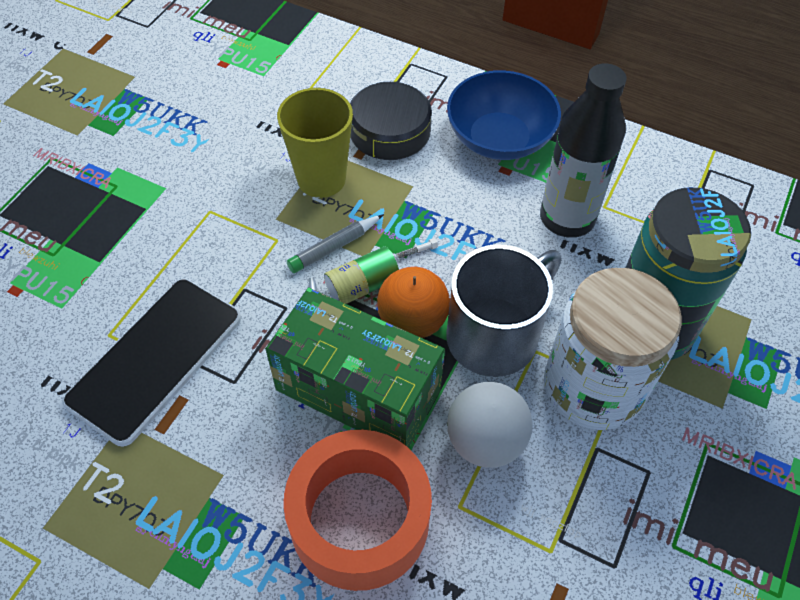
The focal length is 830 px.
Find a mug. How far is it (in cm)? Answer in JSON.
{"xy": [499, 300], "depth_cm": 75.3}
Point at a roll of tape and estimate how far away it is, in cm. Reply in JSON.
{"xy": [344, 462], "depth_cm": 64.4}
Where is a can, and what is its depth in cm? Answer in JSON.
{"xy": [390, 120], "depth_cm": 83.2}
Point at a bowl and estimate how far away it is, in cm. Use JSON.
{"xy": [503, 114], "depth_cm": 88.1}
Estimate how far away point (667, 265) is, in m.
0.621
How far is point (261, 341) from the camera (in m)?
0.732
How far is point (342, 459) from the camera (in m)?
0.637
